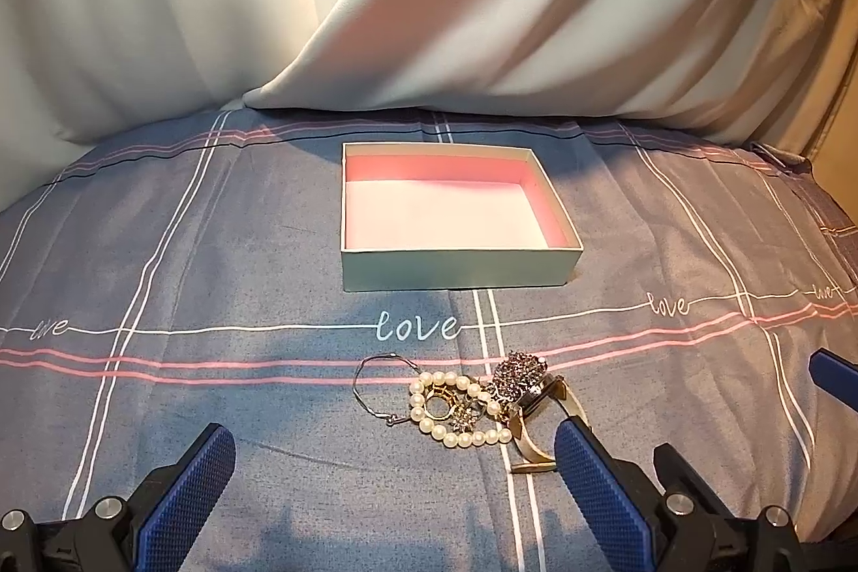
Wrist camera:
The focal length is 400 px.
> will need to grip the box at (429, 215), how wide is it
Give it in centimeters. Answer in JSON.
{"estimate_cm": 21.3}
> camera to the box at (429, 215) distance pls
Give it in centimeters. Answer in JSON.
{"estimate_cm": 38.5}
